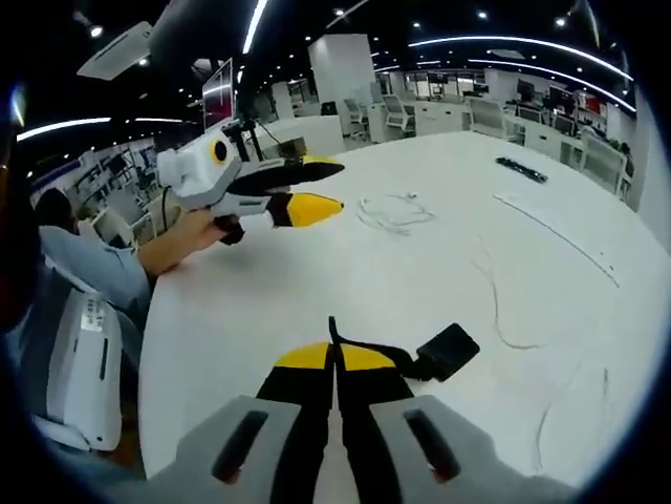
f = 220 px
From the viewpoint of this photo, the point at [433, 173] is 42.7 centimeters away.
Comparing the point at [219, 385] with the point at [233, 280], the object at greater depth is the point at [233, 280].
Comparing the point at [351, 215] with the point at [303, 253], the object at greater depth is the point at [351, 215].
